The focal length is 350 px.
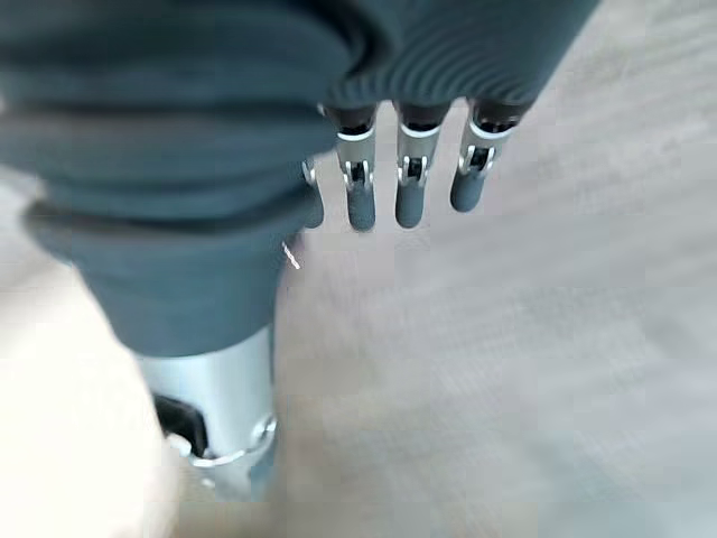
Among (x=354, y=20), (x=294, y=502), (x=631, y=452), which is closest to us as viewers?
(x=354, y=20)

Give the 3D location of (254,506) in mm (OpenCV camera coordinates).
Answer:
(-156, 395, 638)

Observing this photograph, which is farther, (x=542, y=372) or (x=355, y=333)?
(x=355, y=333)

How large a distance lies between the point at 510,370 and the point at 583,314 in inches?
6.05

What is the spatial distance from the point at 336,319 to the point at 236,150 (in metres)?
0.648

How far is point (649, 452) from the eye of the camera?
0.495 meters

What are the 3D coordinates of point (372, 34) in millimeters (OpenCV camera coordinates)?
(7, -56, 79)

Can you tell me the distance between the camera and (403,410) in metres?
0.625

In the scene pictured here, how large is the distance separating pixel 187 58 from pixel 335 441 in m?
0.646

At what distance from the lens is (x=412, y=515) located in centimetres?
55.3

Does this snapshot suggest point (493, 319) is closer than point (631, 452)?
No

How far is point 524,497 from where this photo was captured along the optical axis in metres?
0.518

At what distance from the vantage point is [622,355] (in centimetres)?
55.4

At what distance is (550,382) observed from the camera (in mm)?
570

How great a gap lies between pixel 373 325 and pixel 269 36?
654mm

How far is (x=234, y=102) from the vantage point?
0.092 m

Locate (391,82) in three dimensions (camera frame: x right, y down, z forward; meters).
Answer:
(0.013, -0.053, 0.093)

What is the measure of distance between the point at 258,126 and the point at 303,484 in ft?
2.177

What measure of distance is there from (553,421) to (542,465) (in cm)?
6.7

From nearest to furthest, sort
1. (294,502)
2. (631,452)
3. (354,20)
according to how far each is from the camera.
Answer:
(354,20), (631,452), (294,502)

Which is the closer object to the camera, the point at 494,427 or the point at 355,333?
the point at 494,427

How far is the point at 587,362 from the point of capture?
0.566 m

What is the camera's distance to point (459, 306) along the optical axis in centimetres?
66.8
